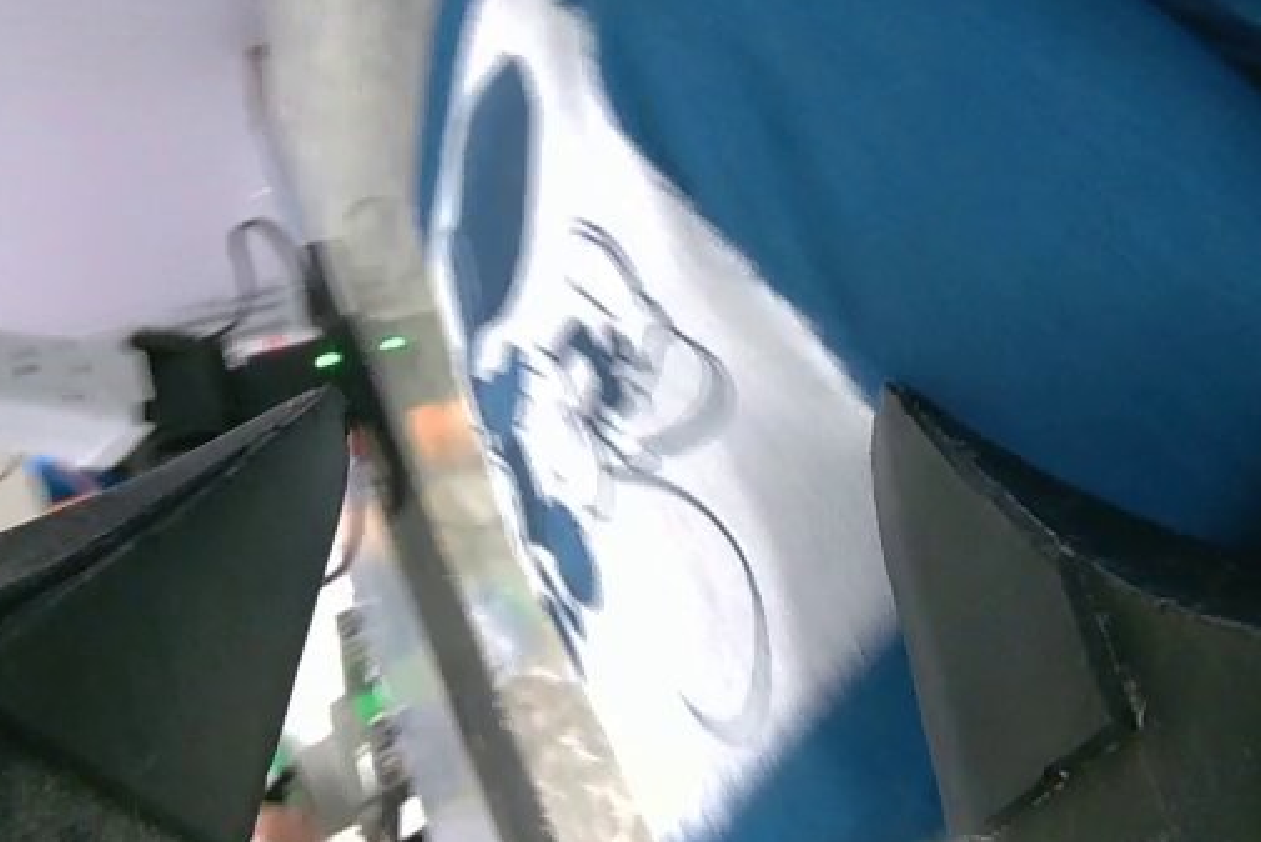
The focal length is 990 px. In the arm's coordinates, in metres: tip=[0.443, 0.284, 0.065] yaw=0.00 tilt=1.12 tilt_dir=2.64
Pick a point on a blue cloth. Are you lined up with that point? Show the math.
Blue cloth: pixel (1030, 58)
Spot straight below the gripper: (746, 371)
Gap right in the picture ≈ 0.043 m
Gap up in the picture ≈ 0.058 m
Picture right, in the arm's axes = (cos(yaw), sin(yaw)) = (cos(0.00), sin(0.00)) = (1.000, 0.000)
Picture up, in the arm's axes = (-sin(yaw), cos(yaw)) = (0.000, 1.000)
Move = gap right × picture right + gap up × picture up = 0.043 × (1.000, 0.000) + 0.058 × (0.000, 1.000) = (0.043, 0.058) m
Target = tip + move = (0.443, 0.284) + (0.043, 0.058) = (0.486, 0.342) m
Distance to move = √(0.043² + 0.058²) = 0.072 m
Lined up (within 0.02 m)? 0.072 ≥ 0.02, so no
